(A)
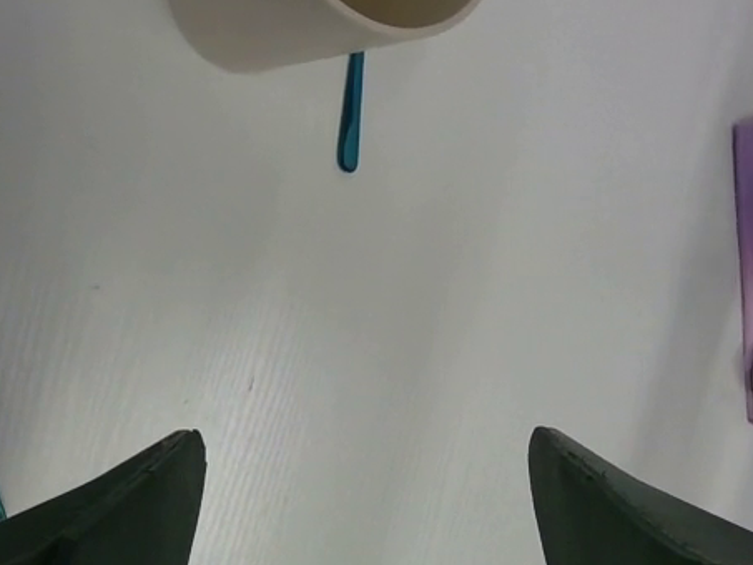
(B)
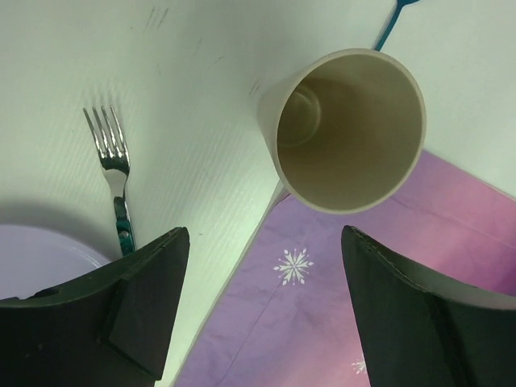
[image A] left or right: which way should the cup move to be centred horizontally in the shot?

right

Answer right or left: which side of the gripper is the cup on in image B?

right

